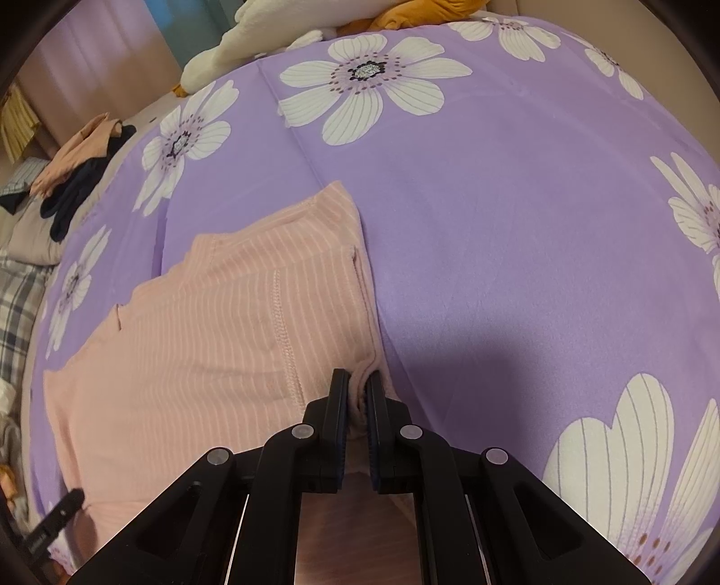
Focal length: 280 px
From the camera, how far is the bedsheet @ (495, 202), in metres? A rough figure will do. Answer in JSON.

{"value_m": 0.14}

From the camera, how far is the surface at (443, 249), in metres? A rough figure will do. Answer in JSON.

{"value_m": 0.14}

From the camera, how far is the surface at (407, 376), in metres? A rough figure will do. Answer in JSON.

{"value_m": 0.11}

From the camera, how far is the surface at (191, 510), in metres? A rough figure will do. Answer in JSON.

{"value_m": 0.05}

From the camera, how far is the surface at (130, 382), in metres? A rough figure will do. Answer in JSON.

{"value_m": 0.14}

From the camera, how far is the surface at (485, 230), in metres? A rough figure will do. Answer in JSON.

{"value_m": 0.14}

